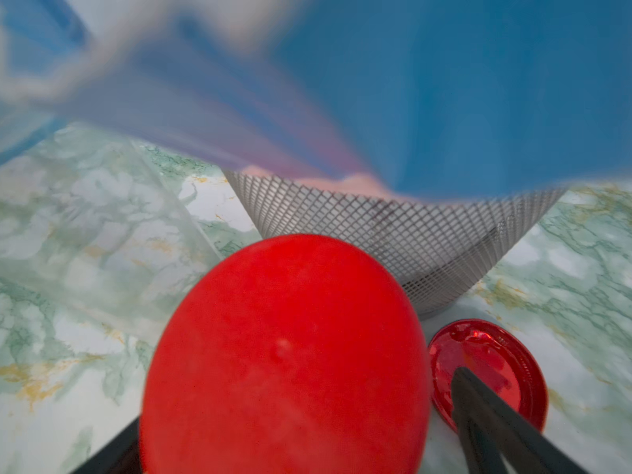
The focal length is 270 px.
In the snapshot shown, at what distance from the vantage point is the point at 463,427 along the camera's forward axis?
0.085 m

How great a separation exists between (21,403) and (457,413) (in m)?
0.274

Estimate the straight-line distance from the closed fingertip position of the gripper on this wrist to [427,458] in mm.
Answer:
105

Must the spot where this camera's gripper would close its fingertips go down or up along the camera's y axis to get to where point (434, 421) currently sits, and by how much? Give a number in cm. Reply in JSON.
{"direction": "down", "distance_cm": 5.4}

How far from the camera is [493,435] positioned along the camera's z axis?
0.069 metres

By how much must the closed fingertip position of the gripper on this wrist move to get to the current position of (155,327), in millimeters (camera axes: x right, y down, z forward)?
(-127, 17, 113)

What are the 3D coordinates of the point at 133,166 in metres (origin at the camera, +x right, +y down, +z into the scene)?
(-0.225, -0.081, 0.329)

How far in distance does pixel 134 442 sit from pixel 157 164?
326 millimetres

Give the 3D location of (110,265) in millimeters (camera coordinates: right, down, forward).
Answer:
(-189, 24, 246)

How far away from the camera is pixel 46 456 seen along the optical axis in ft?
0.556

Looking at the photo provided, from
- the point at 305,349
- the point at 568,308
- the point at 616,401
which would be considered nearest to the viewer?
the point at 305,349

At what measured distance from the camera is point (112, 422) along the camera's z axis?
176 millimetres

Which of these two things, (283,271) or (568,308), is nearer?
(283,271)

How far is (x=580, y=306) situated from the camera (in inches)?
7.25

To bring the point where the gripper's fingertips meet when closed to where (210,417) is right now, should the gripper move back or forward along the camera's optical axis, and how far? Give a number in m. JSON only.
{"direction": "back", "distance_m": 0.039}

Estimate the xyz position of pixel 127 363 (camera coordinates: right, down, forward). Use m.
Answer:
(-0.137, 0.086, 0.196)

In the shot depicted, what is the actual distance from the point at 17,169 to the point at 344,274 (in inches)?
19.18

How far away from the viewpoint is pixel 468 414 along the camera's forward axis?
8.1 centimetres

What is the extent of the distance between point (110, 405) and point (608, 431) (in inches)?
11.94

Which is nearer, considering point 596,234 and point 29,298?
point 596,234

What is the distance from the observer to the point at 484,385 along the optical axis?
80 millimetres

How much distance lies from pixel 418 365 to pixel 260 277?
0.044 meters

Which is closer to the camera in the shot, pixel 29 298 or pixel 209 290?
pixel 209 290

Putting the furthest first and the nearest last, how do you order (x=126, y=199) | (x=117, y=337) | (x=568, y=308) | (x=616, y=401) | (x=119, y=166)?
(x=119, y=166)
(x=126, y=199)
(x=117, y=337)
(x=568, y=308)
(x=616, y=401)

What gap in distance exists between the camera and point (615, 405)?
0.499ft

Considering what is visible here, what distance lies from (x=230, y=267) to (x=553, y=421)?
201mm

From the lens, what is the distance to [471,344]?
0.174m
